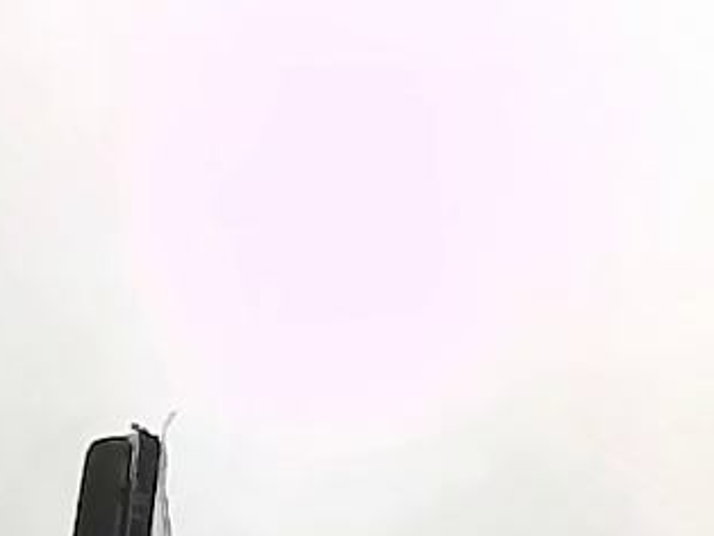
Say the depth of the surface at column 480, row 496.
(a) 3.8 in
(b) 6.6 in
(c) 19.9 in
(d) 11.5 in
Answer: d
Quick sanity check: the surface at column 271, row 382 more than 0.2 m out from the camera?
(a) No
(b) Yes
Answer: b
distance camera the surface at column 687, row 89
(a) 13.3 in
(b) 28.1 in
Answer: a
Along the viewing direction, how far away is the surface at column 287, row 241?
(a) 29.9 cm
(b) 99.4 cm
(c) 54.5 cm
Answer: a
